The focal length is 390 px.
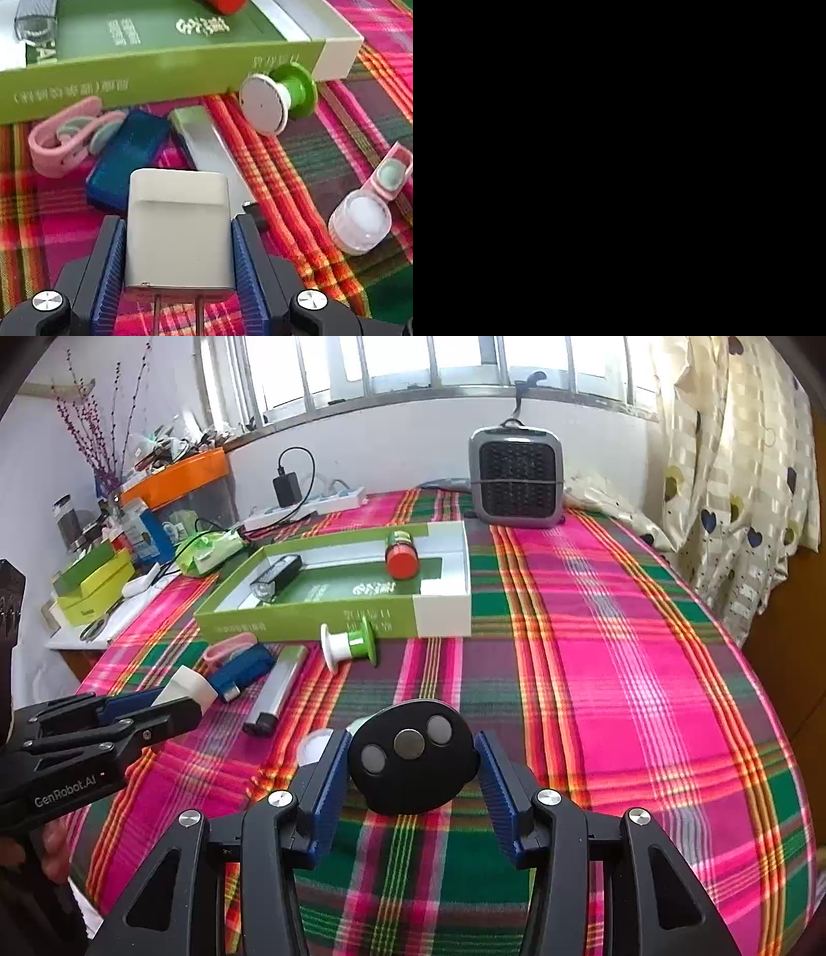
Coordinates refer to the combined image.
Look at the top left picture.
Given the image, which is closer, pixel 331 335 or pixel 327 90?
pixel 331 335

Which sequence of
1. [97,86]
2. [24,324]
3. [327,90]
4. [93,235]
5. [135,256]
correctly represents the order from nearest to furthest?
[24,324]
[135,256]
[93,235]
[97,86]
[327,90]

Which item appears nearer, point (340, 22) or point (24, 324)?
point (24, 324)

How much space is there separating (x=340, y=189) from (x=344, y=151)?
2.9cm

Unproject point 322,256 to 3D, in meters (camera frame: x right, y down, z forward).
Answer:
(0.053, 0.041, 0.169)

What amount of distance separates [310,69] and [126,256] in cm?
17.7

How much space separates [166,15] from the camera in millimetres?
265

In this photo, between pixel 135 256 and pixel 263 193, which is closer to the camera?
pixel 135 256

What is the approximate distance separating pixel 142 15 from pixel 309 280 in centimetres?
20.8

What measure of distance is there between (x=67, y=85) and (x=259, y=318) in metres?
0.143

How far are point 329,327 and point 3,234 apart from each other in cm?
13.2

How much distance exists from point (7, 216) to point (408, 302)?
187mm

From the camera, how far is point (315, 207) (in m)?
0.187

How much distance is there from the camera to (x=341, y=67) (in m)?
0.247

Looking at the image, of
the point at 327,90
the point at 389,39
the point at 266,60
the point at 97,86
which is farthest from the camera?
the point at 389,39

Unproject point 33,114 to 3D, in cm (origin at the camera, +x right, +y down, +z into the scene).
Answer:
(-8.7, -2.6, 18.1)

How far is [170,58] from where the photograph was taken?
18.6 centimetres

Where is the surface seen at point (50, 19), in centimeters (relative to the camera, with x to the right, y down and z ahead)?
(-9.3, -8.8, 20.8)

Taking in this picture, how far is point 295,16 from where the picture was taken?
0.293 metres

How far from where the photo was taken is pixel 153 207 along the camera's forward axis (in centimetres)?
11.6

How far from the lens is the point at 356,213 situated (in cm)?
16.6

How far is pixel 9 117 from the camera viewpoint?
0.176m

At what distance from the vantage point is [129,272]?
10.5cm
